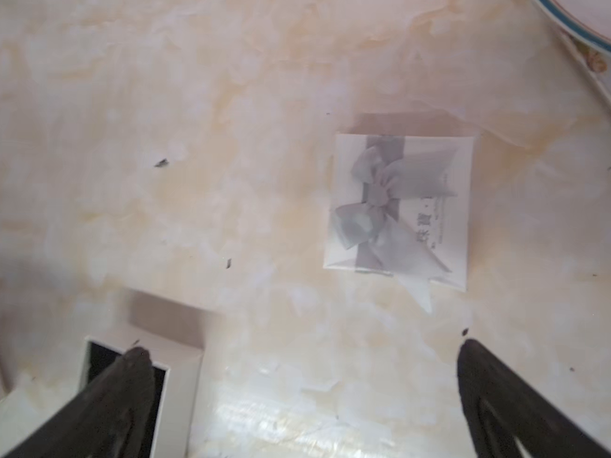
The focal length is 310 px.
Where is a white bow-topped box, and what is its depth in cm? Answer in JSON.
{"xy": [414, 226], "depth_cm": 16.8}
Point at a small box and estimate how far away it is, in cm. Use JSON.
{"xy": [174, 358], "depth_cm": 20.6}
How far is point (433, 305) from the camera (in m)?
0.181
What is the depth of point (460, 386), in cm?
9.7
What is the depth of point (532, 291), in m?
0.168
